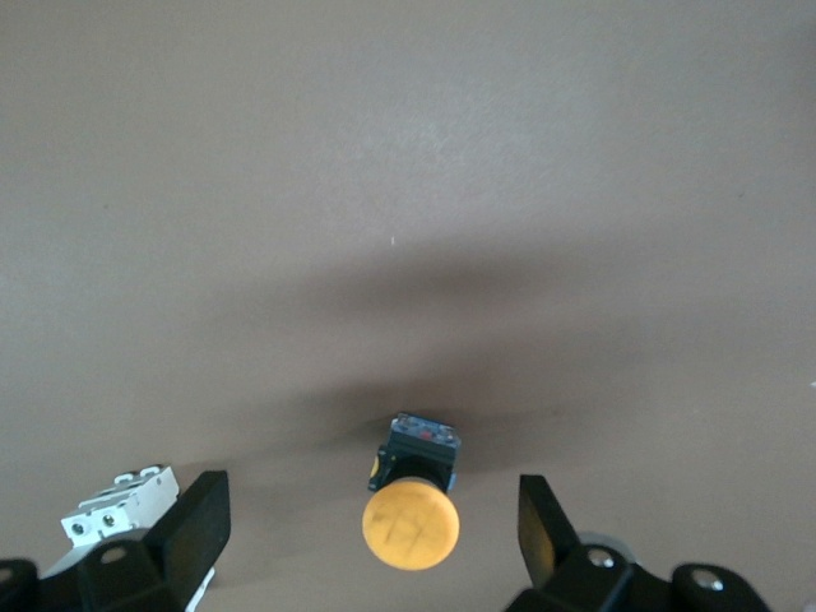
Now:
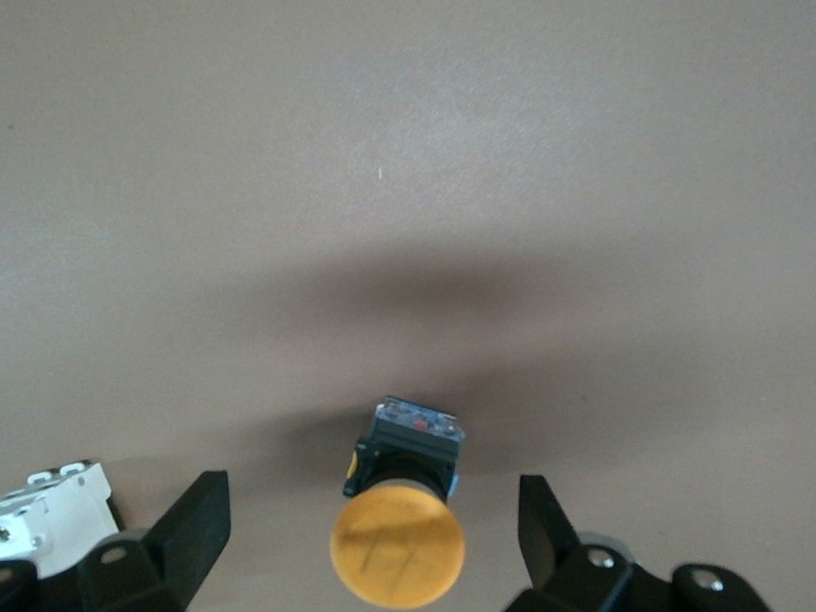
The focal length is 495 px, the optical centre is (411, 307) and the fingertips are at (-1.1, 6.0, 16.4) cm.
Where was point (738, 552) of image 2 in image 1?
[680, 532]
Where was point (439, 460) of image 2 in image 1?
[440, 463]
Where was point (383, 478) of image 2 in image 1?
[399, 476]
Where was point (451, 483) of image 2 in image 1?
[450, 480]
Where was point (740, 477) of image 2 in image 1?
[679, 468]
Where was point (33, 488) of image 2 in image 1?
[123, 487]
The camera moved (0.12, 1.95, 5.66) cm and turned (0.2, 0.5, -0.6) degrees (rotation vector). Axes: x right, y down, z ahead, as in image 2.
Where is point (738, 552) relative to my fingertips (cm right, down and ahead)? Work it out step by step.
Match in image 1: (680, 532)
Lens distortion: small
With the camera's turn undone = (680, 532) rotated by (-0.2, -0.5, 0.6) degrees = (672, 536)
Disparity in x = 672 - 738 = -66 px
Pixels from centre = 672 - 411 = 261 px
Depth = (focal length * move right - pixels from centre * move ahead) / disparity = (495 * 0.12 - 261 * 5.66) / (-66) = (59.4 - 1477.26) / (-66) = -1417.86 / (-66) = 21.5 cm
Right of the camera ≈ 14.4 cm
Down from the camera ≈ 10.8 cm
From the fingertips = (right, down, depth) - fingertips = (14.4, 10.8, 21.5) - (-1.1, 6.0, 16.4) = (15.5, 4.8, 5.1) cm
Between the fingers? no
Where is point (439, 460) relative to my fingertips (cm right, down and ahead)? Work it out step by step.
Match in image 1: (440, 463)
Lens distortion: small
With the camera's turn undone = (440, 463) rotated by (-0.2, -0.5, 0.6) degrees = (434, 465)
Disparity in x = 434 - 439 = -5 px, too small to triangulate
Depth by eye ≈ 18.1 cm
Right of the camera = (x - centre x) * depth / focal length = (439 - 411) * 18.1 / 495 = 1.0 cm
Down from the camera = (y - centre y) * depth / focal length = (460 - 307) * 18.1 / 495 = 5.6 cm
From the fingertips = (right, down, depth) - fingertips = (1.0, 5.6, 18.1) - (-1.1, 6.0, 16.4) = (2.1, -0.4, 1.7) cm
Between the fingers? no
